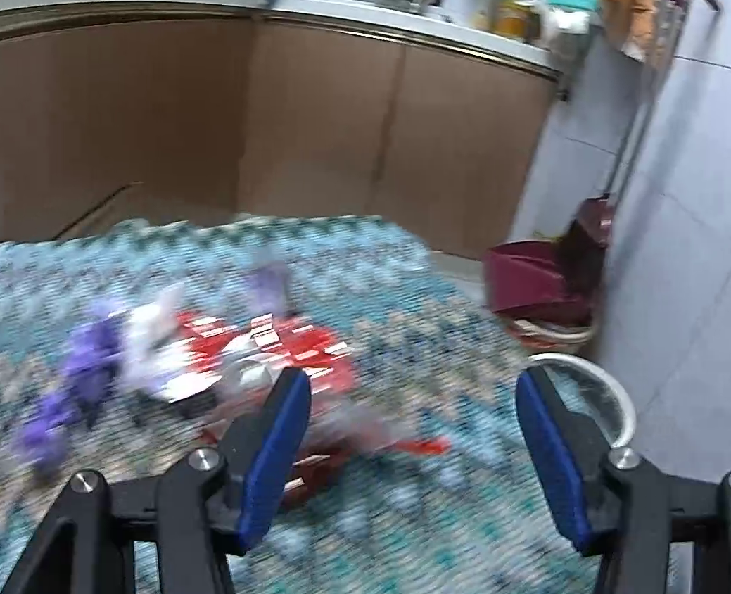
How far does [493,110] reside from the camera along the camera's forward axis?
112.8 cm

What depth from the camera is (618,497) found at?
67mm

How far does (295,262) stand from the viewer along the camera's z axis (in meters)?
0.519

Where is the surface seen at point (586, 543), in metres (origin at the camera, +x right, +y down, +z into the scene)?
(0.038, 0.047, 0.062)

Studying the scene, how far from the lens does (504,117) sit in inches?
44.69

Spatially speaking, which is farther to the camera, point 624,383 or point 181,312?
point 624,383

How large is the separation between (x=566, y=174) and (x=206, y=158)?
3.154ft

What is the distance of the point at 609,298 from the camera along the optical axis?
2.982 ft

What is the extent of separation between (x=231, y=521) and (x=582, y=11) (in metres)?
1.078

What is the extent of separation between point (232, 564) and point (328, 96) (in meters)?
1.204

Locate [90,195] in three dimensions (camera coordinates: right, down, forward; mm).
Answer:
(-471, -158, 609)

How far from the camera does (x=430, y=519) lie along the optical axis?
10.97 inches

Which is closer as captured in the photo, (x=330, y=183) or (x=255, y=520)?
(x=255, y=520)

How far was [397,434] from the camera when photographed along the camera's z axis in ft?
0.954

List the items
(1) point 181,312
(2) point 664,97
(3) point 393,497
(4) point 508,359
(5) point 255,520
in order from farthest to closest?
1. (2) point 664,97
2. (4) point 508,359
3. (1) point 181,312
4. (3) point 393,497
5. (5) point 255,520

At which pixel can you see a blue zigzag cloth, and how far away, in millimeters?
(392, 582), 236 millimeters

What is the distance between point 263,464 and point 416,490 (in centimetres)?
24.7

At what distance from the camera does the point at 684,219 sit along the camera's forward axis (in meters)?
0.649

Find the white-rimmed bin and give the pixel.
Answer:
(596, 396)
